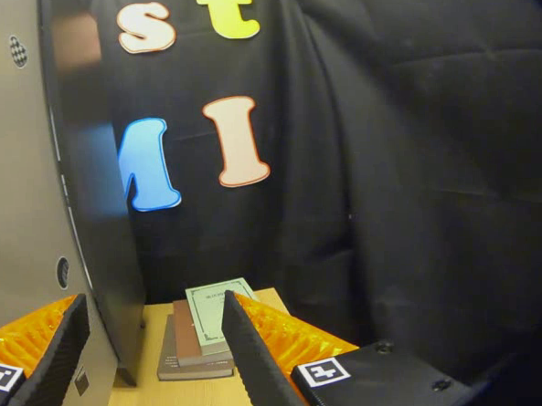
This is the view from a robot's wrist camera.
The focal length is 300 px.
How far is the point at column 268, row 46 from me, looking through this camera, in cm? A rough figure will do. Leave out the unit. 90
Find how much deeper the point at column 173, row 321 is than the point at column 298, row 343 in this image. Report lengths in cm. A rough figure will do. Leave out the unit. 58
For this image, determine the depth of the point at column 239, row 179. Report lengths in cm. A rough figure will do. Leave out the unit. 92
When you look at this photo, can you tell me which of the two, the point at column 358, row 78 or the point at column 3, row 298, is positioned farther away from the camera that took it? point at column 358, row 78
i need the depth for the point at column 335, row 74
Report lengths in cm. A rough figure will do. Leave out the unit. 84
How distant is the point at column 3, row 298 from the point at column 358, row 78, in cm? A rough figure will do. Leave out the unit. 94
